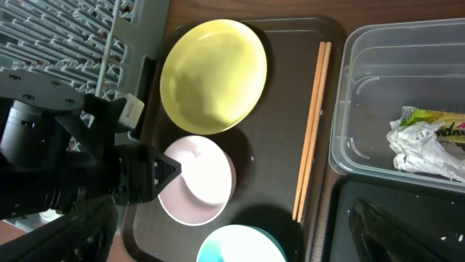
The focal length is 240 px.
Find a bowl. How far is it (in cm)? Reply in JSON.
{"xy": [194, 196], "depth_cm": 36.3}
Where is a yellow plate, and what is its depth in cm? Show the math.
Position in the image: (213, 73)
Edge pixels: (171, 119), (255, 34)
Apparent size = √((255 − 171)² + (119 − 34)²) = 120 px
Real size ≈ 18.5 cm
Distance from the camera = focal length × real size / apparent size = 240 × 18.5 / 120 = 37.0 cm
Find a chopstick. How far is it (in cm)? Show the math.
Position in the image: (322, 64)
Edge pixels: (297, 221), (325, 43)
Apparent size = √((325 − 297)² + (221 − 43)²) = 180 px
Real size ≈ 23.9 cm
Distance from the camera = focal length × real size / apparent size = 240 × 23.9 / 180 = 31.9 cm
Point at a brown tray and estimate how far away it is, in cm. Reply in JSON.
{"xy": [262, 143], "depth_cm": 33.6}
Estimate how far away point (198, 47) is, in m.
0.399
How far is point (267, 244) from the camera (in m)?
0.275
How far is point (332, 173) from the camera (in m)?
0.292
